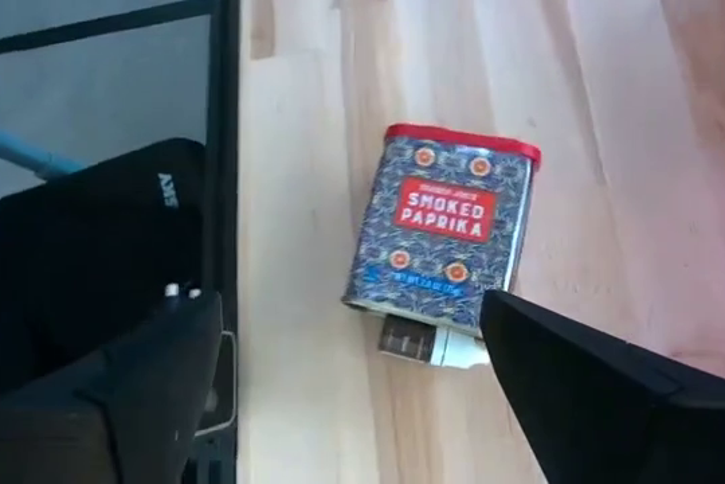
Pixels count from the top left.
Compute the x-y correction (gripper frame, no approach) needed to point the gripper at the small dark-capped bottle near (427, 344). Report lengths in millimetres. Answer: Go 36 millimetres to the right and 55 millimetres down.
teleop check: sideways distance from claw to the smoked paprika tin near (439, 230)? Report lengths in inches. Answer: 1.4 inches to the right, approximately.
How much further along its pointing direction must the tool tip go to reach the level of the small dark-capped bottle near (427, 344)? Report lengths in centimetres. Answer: I'd say 6.7 centimetres.
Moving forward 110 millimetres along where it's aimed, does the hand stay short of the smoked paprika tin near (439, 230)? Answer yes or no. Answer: no
